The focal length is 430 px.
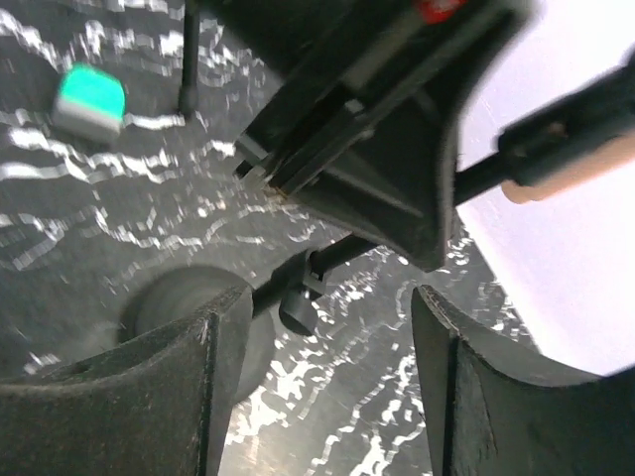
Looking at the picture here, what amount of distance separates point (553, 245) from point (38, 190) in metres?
0.624

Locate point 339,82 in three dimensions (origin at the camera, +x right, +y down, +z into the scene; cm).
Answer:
(0.6, -4.3, 12.0)

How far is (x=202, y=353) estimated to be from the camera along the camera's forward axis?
0.101m

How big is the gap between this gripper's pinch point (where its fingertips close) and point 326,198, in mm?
39

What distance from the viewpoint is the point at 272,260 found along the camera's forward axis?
0.404 meters

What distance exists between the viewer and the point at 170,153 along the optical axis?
389 mm

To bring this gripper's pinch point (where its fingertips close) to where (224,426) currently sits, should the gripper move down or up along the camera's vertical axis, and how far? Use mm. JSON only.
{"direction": "down", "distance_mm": 33}

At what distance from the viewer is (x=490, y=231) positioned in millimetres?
665

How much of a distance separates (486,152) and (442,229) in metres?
0.533

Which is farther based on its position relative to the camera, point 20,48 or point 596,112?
point 20,48

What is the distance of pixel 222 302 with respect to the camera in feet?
0.417

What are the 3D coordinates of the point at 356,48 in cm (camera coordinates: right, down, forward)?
(1.0, -4.9, 11.1)

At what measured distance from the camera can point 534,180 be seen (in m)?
0.146

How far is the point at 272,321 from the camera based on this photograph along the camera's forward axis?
37.1 centimetres

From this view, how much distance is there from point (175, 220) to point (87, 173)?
0.232ft

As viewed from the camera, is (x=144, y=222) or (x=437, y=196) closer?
(x=437, y=196)

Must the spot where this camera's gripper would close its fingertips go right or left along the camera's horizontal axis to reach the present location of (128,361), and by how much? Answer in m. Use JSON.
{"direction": "left", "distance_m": 0.040}

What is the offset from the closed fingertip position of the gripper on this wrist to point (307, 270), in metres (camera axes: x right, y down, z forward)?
(-0.009, -0.003, 0.073)

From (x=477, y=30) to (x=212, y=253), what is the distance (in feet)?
0.995

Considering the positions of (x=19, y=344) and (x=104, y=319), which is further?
(x=104, y=319)

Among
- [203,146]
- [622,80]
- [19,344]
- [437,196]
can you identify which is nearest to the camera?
[622,80]

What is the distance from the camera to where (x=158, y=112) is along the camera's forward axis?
0.402 m

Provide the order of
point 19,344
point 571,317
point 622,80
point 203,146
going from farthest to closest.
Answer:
point 571,317 → point 203,146 → point 19,344 → point 622,80

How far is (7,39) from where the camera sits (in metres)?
0.347

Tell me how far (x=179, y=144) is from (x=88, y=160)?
0.080 m

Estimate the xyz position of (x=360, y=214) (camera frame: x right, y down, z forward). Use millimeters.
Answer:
(18, -9, 174)

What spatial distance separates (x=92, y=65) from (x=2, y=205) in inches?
6.10
